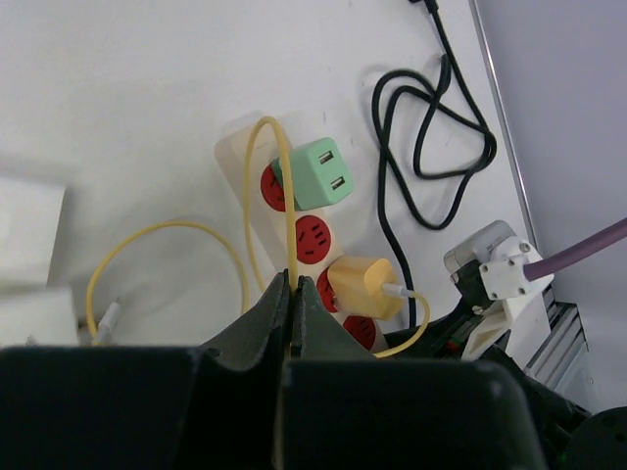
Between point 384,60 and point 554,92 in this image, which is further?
point 554,92

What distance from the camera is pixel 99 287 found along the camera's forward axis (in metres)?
0.233

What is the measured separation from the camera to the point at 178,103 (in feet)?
0.867

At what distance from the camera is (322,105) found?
0.337m

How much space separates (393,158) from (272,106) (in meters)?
0.131

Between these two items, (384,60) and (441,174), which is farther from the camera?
(441,174)

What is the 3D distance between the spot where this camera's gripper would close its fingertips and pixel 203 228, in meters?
0.142

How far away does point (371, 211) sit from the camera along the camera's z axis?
0.367 m

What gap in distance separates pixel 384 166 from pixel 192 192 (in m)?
0.189

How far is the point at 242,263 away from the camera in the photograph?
11.34 inches

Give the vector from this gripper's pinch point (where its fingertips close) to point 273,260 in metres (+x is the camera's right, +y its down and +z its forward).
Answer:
(-0.024, 0.001, 0.155)

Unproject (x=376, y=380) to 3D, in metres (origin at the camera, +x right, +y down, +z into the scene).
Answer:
(0.005, 0.012, 0.032)

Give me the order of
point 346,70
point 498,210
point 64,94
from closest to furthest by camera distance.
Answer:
point 64,94 → point 346,70 → point 498,210

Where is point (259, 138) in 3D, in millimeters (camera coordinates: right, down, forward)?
(-41, -77, 299)

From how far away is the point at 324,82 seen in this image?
33.9 cm

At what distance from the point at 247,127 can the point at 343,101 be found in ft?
0.345

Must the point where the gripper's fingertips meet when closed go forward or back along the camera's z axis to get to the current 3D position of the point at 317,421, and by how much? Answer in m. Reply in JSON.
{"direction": "back", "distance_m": 0.119}

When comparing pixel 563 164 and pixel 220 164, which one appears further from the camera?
pixel 563 164

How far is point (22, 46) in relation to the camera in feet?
0.702

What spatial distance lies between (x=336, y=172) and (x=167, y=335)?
0.513 ft

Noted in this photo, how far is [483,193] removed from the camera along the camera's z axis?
48.0 centimetres

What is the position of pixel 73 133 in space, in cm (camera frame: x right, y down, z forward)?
(-14.3, -6.2, 22.7)

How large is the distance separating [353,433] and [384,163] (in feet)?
1.179

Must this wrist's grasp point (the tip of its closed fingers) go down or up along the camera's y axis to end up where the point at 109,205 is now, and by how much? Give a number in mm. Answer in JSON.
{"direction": "up", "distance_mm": 38}

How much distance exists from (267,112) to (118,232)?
14.5cm

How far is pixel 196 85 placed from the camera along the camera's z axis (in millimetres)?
271

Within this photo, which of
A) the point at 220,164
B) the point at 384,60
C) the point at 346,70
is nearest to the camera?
the point at 220,164
